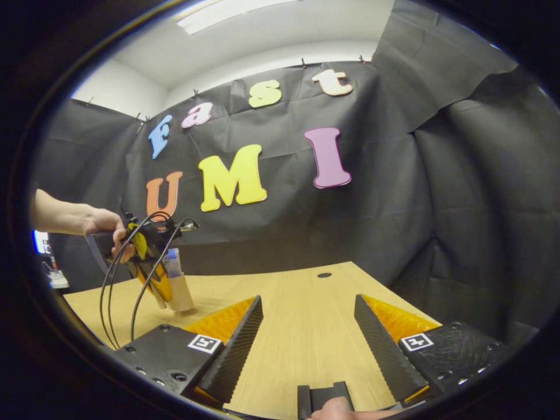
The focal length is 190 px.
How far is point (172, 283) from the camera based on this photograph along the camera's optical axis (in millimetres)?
381

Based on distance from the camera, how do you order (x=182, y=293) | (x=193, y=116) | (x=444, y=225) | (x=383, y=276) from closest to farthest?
(x=182, y=293)
(x=444, y=225)
(x=383, y=276)
(x=193, y=116)

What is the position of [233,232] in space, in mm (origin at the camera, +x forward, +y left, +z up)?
(878, 229, -120)

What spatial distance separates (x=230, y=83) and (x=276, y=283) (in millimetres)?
1510

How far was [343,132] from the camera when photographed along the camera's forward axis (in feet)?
2.525

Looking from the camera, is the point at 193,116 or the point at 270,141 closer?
the point at 270,141

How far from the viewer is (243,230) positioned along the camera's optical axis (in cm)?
86.7

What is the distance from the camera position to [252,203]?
87.9 cm

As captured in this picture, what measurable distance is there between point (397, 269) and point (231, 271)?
78.8 cm

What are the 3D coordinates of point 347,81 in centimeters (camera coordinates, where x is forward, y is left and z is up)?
(80.9, -35.5, 88.0)

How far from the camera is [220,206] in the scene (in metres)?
0.919

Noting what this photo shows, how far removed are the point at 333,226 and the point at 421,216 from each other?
1.326 ft

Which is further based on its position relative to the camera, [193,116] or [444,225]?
[193,116]

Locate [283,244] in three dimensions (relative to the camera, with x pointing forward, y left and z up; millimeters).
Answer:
(833, -12, -178)

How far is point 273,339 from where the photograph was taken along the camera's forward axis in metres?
0.303

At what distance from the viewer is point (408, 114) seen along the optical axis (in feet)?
1.993

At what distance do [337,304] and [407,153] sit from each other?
0.755m

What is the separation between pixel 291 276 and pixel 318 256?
165 millimetres

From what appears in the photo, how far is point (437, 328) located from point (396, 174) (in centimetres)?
80.1

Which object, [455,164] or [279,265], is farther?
[279,265]

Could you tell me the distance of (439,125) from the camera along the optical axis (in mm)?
445

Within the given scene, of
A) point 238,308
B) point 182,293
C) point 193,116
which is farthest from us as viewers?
point 193,116

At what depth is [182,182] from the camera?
1014 millimetres
